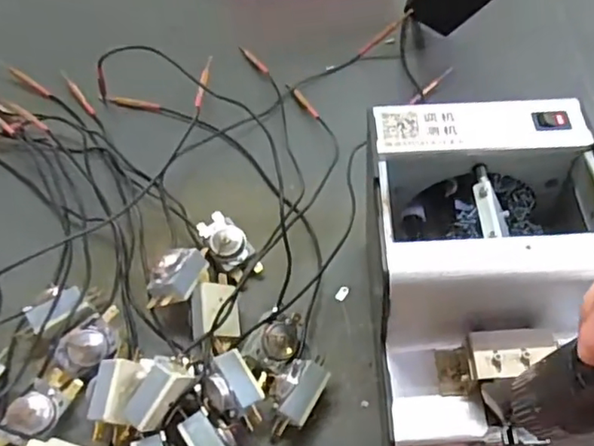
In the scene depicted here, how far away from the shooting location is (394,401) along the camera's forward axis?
308mm

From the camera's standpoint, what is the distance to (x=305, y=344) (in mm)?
417

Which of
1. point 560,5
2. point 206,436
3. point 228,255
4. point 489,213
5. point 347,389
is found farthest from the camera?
point 560,5

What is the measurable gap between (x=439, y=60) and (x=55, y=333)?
41.7 cm

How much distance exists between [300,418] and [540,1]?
510mm

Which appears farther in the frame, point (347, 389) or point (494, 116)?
point (347, 389)

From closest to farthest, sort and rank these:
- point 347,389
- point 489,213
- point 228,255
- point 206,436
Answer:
point 489,213
point 206,436
point 347,389
point 228,255

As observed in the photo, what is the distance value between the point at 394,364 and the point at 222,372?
0.371ft

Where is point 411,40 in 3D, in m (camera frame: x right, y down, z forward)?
(0.120, -0.188, 0.602)

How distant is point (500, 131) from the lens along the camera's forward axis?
0.32m

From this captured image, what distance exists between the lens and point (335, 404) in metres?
0.40

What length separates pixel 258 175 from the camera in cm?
51.4

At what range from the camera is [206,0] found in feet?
2.24

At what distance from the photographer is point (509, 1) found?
61.8 centimetres

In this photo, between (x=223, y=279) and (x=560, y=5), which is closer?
(x=223, y=279)

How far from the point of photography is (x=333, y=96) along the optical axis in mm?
553

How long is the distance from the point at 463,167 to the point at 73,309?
10.90 inches

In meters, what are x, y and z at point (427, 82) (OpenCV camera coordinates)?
(0.125, -0.133, 0.551)

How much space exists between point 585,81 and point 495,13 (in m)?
0.13

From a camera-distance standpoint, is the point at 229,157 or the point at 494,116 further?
the point at 229,157

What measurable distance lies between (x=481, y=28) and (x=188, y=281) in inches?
15.88

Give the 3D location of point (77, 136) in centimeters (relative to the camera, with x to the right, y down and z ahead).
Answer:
(-18.8, -7.4, 53.3)

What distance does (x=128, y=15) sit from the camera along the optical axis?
71.3 centimetres
